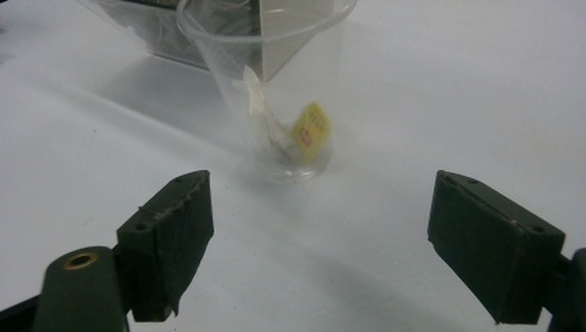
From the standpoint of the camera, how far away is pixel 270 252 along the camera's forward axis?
0.151 meters

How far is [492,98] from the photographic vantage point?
203 millimetres

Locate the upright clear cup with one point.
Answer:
(277, 90)

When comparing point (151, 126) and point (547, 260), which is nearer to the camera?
point (547, 260)

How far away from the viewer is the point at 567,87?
203mm

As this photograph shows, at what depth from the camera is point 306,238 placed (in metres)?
0.153

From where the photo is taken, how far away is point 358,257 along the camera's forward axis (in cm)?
14.5

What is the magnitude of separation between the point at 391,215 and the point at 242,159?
3.70 inches

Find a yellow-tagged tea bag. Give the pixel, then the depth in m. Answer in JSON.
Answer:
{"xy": [304, 134], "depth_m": 0.178}

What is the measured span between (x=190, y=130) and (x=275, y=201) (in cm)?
8.7

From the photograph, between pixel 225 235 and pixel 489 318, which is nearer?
pixel 489 318

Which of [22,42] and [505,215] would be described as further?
[22,42]

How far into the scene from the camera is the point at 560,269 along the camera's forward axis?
64mm

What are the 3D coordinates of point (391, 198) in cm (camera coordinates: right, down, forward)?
(5.4, 1.8, 16.3)

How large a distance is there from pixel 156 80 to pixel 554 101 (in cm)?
29.3

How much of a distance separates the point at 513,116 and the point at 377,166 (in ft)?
0.320

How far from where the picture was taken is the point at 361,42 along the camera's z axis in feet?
0.849

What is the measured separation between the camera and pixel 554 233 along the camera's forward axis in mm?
62

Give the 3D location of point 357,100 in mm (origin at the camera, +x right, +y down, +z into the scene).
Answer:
(46, -46, 213)
